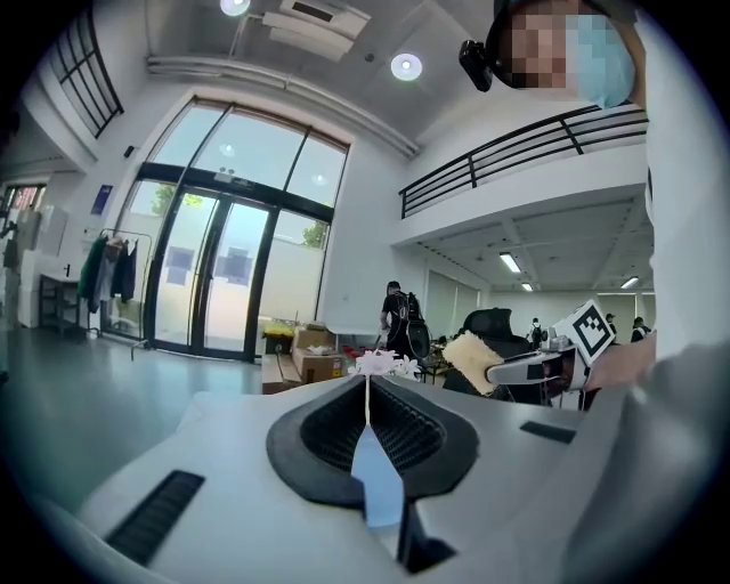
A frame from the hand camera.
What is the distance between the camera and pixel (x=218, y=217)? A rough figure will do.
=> 1.96 metres.
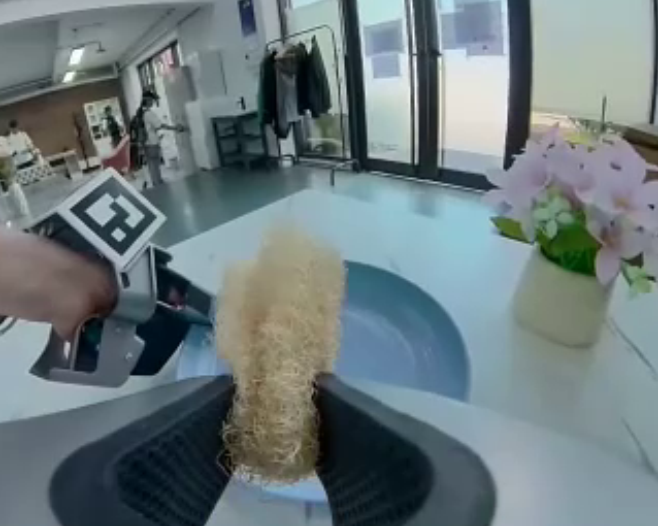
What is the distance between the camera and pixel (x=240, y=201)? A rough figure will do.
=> 2.84 metres.
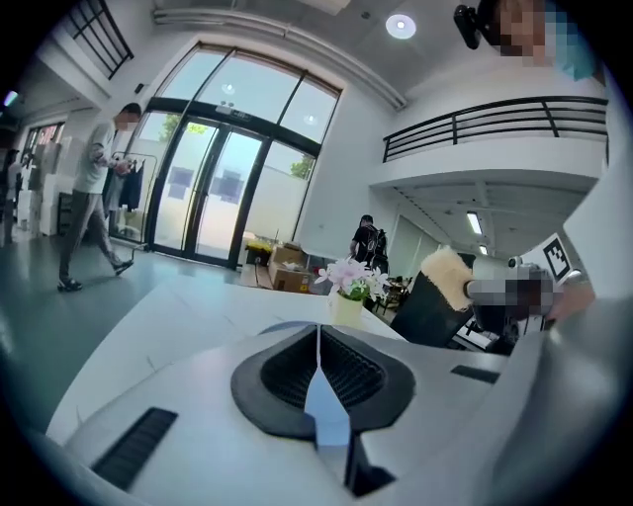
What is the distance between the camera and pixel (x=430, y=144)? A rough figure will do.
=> 1.93 metres.
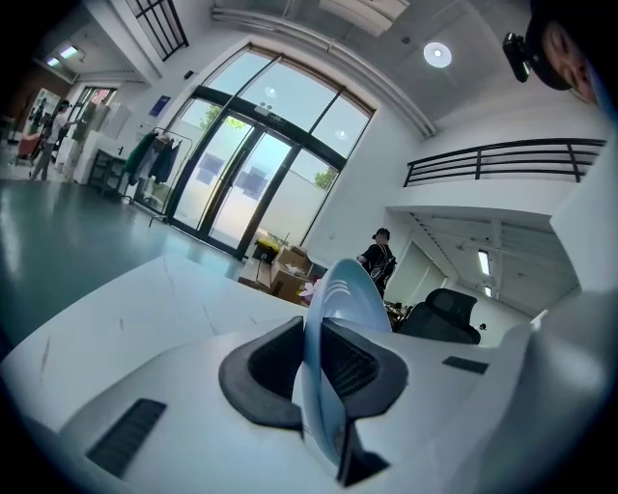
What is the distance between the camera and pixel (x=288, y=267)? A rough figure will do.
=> 2.04 metres.
